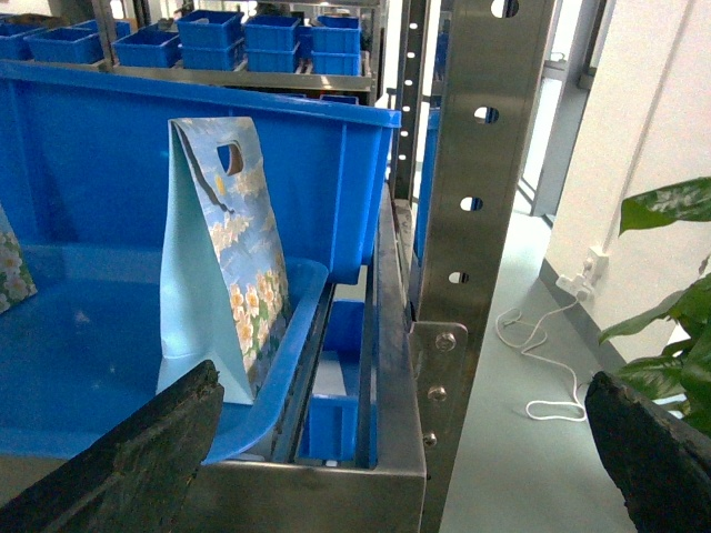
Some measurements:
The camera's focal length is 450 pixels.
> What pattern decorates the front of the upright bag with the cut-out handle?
It is decorated with a floral pattern of pale blossoms.
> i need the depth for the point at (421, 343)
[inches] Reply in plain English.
Around 11.9 inches.
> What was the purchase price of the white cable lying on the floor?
The purchase price of the cable cannot be determined from the photo.
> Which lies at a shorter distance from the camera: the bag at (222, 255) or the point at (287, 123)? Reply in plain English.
The bag at (222, 255) sits closer.
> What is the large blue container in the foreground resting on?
The large blue container is resting on a metal shelf.
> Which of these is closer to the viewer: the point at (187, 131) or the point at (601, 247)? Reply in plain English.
I'd say the point at (187, 131).
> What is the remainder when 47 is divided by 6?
The remainder when 47 is divided by 6 is 5.
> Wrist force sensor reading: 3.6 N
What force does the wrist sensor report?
3.6 N
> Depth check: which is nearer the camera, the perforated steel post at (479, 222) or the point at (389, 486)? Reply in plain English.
Closer: the point at (389, 486)
